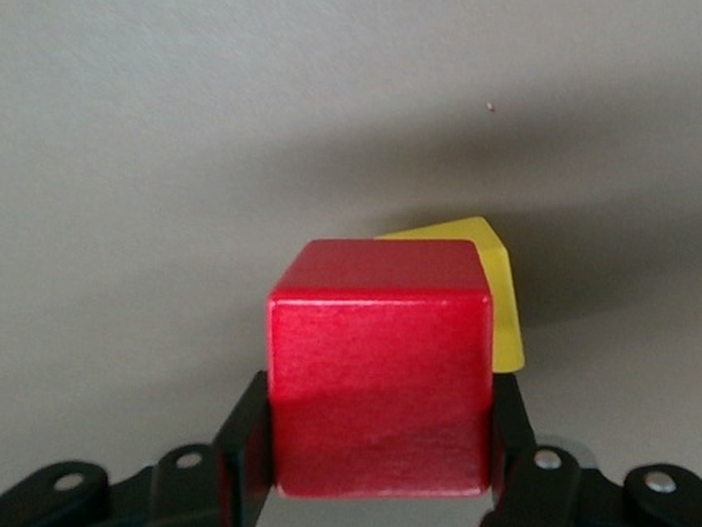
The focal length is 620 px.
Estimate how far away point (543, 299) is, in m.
0.280
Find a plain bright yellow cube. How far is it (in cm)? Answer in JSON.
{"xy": [506, 360], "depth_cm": 24.5}
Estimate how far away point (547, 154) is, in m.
0.268
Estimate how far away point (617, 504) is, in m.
0.109
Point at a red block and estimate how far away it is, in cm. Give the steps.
Location: (380, 323)
Endpoints: (269, 368), (490, 368)
Apparent size = 490 − 269 = 221 px
Physical size ≈ 5.0 cm
Depth = focal length × physical size / apparent size = 620 × 5.0 / 221 = 14.0 cm
